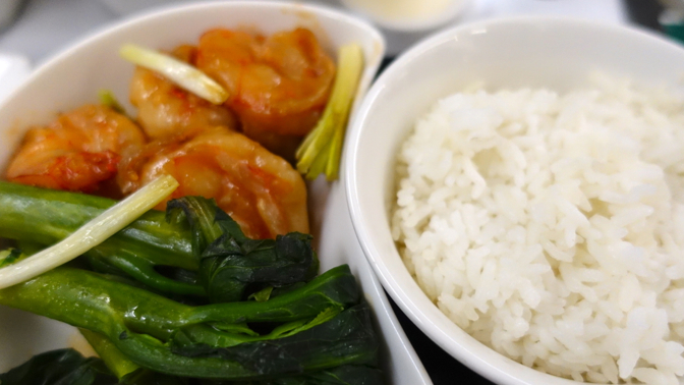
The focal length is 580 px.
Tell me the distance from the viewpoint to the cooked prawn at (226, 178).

0.143 meters

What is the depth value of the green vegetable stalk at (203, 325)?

0.118 meters

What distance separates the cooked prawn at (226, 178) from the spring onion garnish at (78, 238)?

0.036 meters

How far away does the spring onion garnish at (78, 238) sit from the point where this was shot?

0.127 meters

